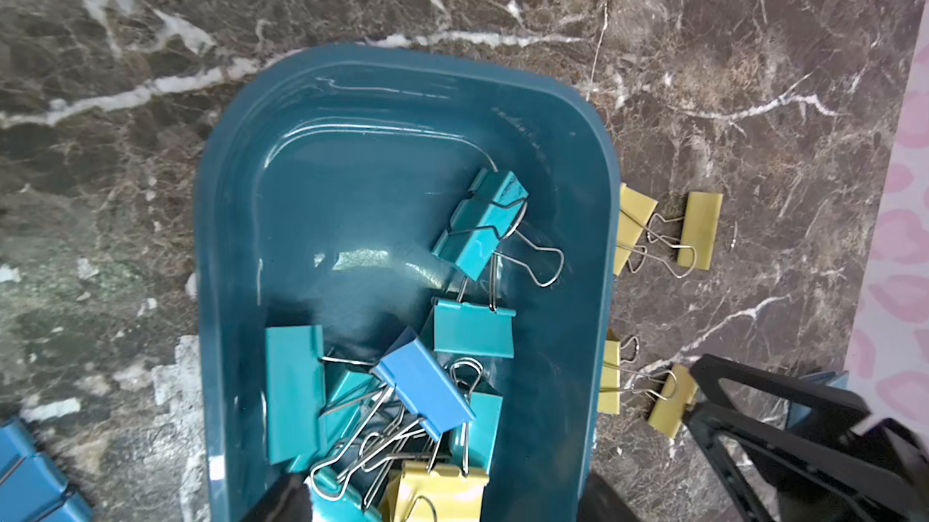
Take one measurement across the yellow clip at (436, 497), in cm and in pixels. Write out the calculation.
Actual span ≈ 5.3 cm
Opposite edges: (384, 497), (481, 497)
Apparent span = 481 − 384 = 97 px
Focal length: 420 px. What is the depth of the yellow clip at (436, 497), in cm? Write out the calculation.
Depth = focal length × actual span ÷ apparent span = 420 × 5.3 ÷ 97 = 22.9 cm
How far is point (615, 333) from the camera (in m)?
0.301
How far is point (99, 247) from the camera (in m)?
0.163
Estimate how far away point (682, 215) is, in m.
0.308
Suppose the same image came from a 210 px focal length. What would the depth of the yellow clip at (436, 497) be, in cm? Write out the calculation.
Depth = focal length × actual span ÷ apparent span = 210 × 5.3 ÷ 97 = 11.5 cm
